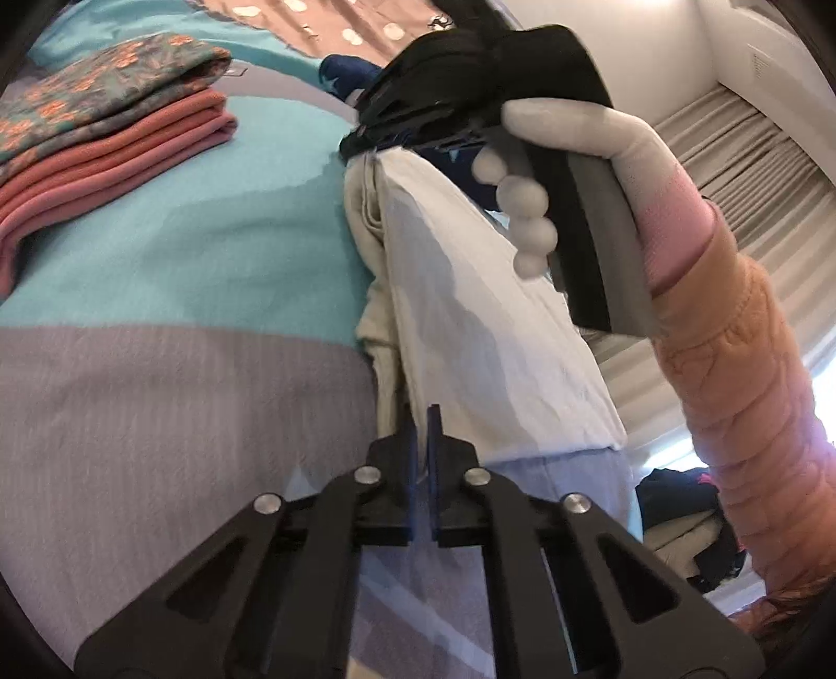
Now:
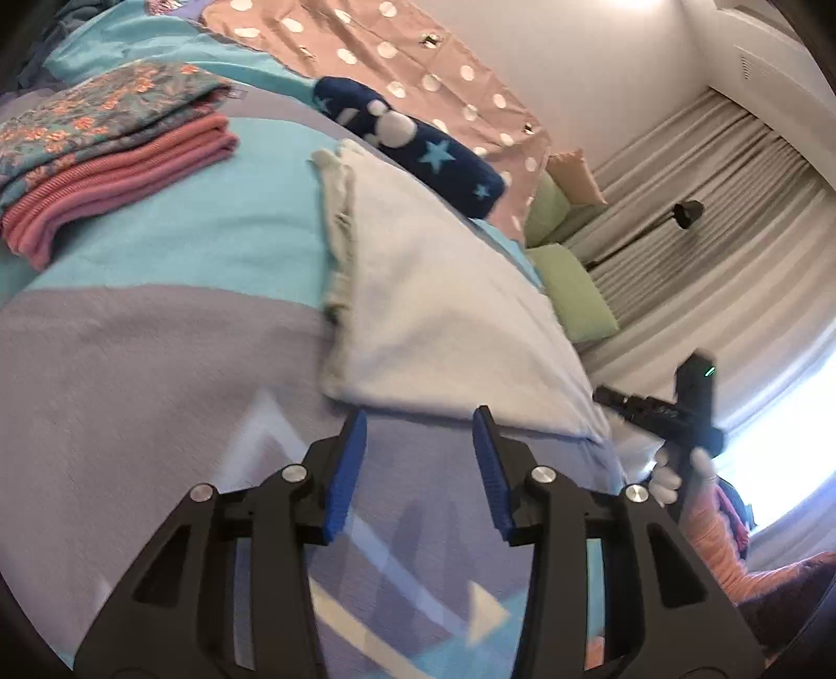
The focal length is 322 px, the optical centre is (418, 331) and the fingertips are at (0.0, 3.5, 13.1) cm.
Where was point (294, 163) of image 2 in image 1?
[302, 150]
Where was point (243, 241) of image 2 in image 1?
[246, 254]
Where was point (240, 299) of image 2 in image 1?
[247, 339]
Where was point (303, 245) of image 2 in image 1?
[322, 257]
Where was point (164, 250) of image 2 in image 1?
[145, 271]
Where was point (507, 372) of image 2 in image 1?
[544, 392]
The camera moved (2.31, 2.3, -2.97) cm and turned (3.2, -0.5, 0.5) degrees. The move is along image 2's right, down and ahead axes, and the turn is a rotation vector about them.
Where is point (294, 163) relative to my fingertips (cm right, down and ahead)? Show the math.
Same point in image 1: (302, 150)
Lens distortion: too large to triangulate
Depth ≈ 21.6 cm
Right of the camera ≈ -9.8 cm
Down from the camera ≈ -13.3 cm
Offset = (right, down, depth) - fingertips = (-9.8, -13.3, 21.6) - (0.0, 3.5, 13.1) = (-9.8, -16.8, 8.5) cm
Between the fingers? no
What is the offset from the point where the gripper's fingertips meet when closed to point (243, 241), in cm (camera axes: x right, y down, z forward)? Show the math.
Same point in image 1: (246, 254)
Lens distortion: too large to triangulate
Depth ≈ 14.5 cm
Right of the camera ≈ -9.1 cm
Down from the camera ≈ -4.7 cm
Offset = (right, down, depth) - fingertips = (-9.1, -4.7, 14.5) - (0.0, 3.5, 13.1) = (-9.1, -8.2, 1.4) cm
Between the fingers? no
